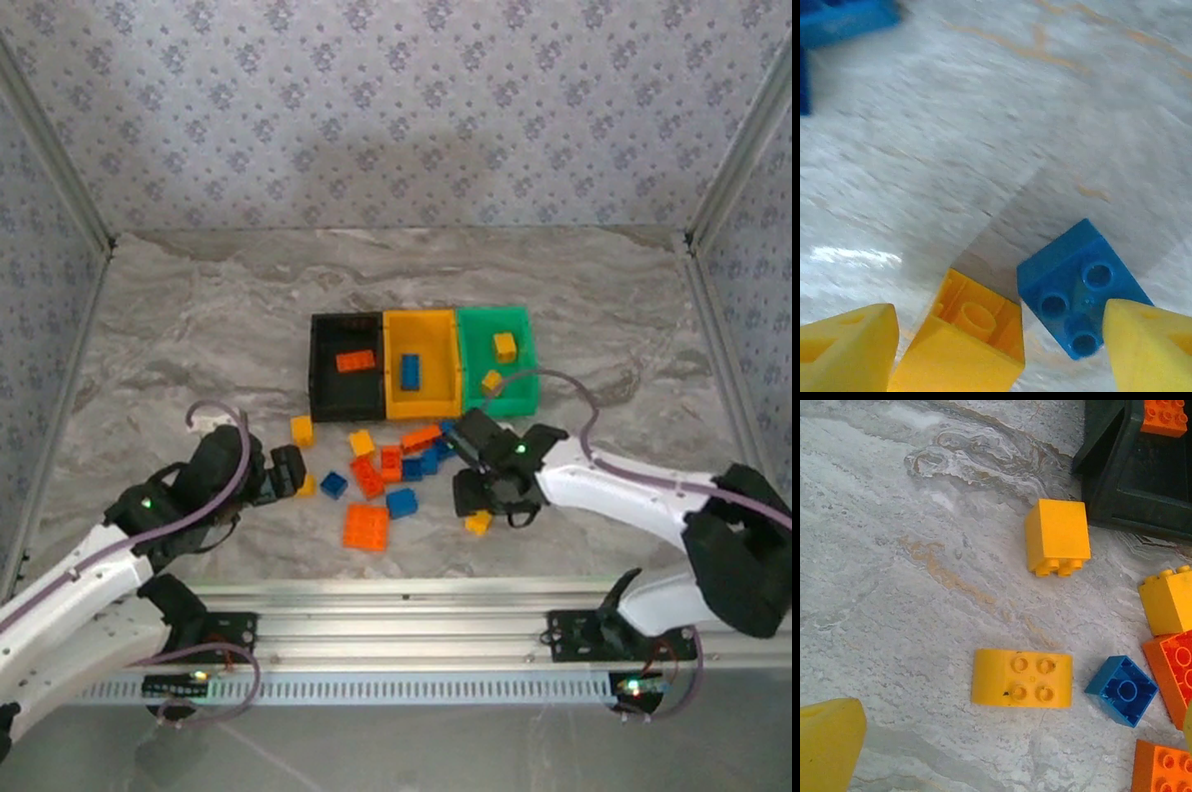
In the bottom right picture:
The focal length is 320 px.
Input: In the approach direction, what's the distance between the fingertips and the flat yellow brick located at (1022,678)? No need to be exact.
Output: Around 3 in.
